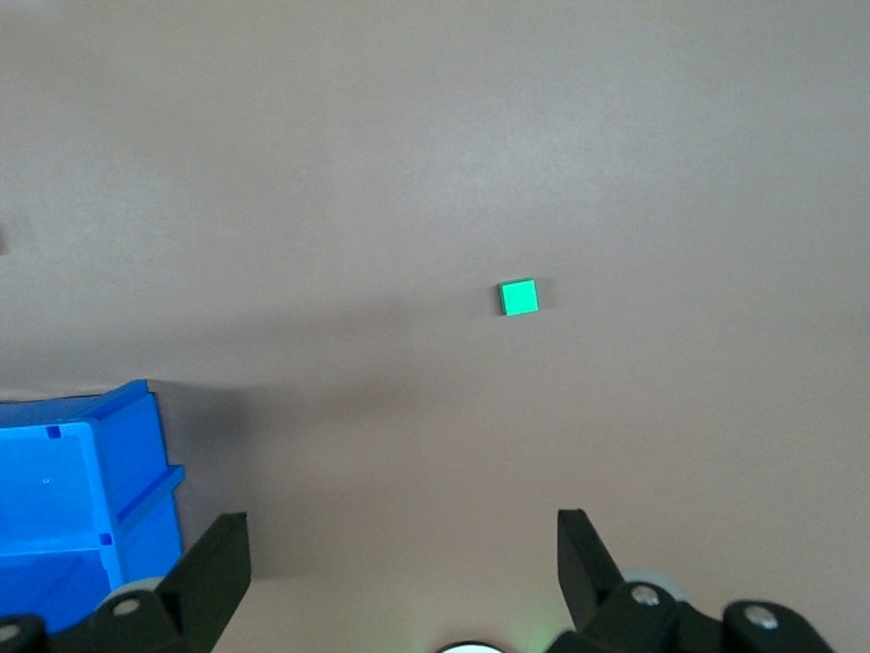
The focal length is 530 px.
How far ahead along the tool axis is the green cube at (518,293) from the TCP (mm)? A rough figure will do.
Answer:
About 431 mm along the axis.
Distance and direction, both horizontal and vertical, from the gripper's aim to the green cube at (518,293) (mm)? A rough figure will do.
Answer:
Jog 104 mm to the right and 50 mm up.
